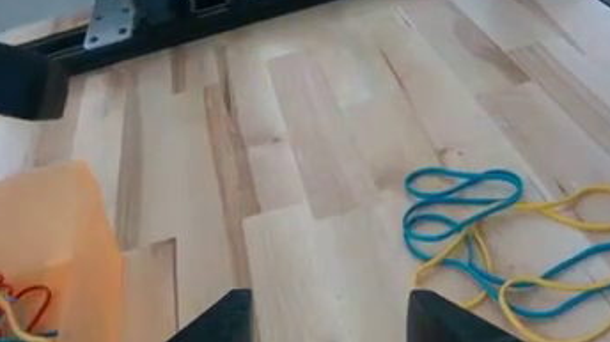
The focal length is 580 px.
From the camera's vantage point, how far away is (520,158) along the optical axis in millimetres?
359

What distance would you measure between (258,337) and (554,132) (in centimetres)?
22.7

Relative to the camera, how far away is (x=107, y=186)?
419 millimetres

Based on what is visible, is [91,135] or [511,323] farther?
[91,135]

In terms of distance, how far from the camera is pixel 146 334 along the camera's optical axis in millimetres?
307

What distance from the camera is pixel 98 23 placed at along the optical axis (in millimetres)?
597

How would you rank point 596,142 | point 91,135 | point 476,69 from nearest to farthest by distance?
point 596,142
point 476,69
point 91,135

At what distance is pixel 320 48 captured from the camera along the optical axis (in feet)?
1.687

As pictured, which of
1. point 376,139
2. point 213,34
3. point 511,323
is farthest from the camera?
point 213,34

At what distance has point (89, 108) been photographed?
516mm

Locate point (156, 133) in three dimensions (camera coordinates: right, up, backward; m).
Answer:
(-0.120, 0.030, -0.462)

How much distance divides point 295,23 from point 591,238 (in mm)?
350

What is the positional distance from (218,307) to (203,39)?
0.510 m

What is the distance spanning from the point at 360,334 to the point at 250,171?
0.158 metres

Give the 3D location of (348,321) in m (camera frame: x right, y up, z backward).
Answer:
(0.022, -0.077, -0.290)

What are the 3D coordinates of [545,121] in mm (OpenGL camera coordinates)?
(155, 31, -381)

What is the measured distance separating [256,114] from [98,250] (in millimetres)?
184

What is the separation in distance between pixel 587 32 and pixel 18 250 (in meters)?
0.437

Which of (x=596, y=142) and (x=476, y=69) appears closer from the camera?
(x=596, y=142)

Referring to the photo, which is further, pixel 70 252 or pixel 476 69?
pixel 476 69

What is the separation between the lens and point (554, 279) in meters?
0.287

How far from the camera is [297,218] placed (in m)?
0.355

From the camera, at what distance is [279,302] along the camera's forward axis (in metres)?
0.307
